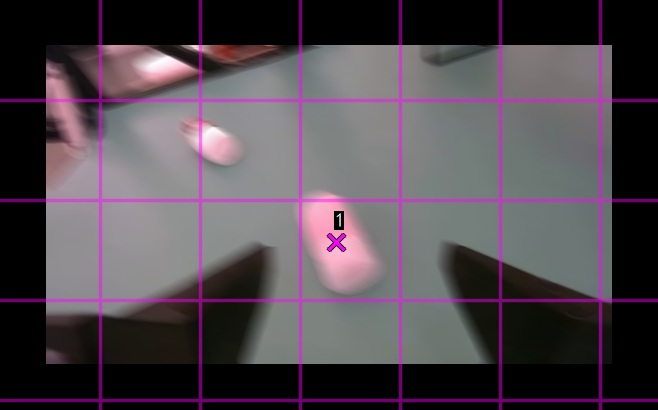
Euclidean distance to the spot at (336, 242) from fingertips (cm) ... 6.2
